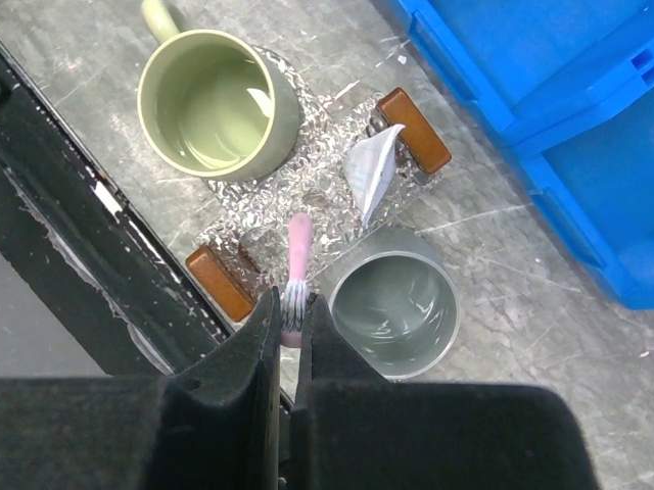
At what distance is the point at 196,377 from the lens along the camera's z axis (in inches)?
2.95

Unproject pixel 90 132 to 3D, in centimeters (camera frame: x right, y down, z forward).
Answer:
(-20.4, -9.7, 37.3)

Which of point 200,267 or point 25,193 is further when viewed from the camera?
point 25,193

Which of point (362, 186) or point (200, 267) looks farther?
point (200, 267)

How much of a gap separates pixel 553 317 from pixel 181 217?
33.6 cm

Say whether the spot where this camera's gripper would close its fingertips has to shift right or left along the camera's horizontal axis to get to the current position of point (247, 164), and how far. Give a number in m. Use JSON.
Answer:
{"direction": "left", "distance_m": 0.041}

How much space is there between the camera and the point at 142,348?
40.2 centimetres

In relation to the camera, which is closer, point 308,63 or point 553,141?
point 553,141

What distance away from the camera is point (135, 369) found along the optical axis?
407mm

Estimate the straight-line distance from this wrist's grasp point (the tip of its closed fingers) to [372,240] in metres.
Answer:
0.18

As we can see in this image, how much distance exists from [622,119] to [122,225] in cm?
42.5

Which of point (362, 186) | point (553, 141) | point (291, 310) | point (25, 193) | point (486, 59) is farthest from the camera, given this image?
point (25, 193)

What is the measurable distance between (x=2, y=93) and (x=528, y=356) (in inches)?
20.02

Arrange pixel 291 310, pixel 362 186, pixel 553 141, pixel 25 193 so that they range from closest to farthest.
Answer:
pixel 291 310, pixel 362 186, pixel 553 141, pixel 25 193

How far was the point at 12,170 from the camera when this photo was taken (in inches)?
14.91

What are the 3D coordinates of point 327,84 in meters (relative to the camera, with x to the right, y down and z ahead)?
(0.000, -0.131, 0.360)

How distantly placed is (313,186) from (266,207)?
1.74 inches

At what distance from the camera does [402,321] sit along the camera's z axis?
0.39 meters

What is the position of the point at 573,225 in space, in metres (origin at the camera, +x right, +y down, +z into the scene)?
(0.177, -0.014, 0.323)

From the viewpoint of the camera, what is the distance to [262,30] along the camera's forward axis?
354 mm

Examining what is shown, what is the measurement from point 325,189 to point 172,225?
0.14 metres

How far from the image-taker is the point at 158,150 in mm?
282

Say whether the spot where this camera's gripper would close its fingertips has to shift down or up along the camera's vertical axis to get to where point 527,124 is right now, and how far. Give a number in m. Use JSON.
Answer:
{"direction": "up", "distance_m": 0.096}

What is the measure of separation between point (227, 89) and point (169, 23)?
0.08 meters

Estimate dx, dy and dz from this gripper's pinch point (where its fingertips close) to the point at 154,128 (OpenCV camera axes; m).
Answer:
(-0.105, -0.096, 0.143)

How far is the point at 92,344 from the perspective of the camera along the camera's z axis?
403 millimetres

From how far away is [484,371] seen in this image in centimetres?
40.1
